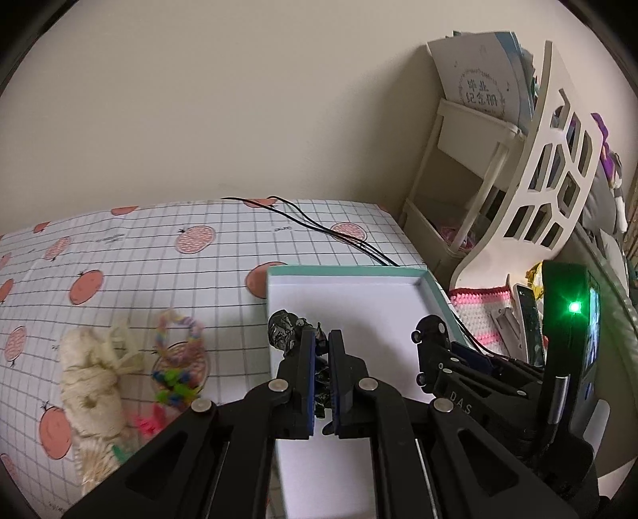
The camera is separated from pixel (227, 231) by 14.5 inches.
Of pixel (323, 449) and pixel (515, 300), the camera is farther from pixel (515, 300).
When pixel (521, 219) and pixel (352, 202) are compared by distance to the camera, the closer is pixel (521, 219).
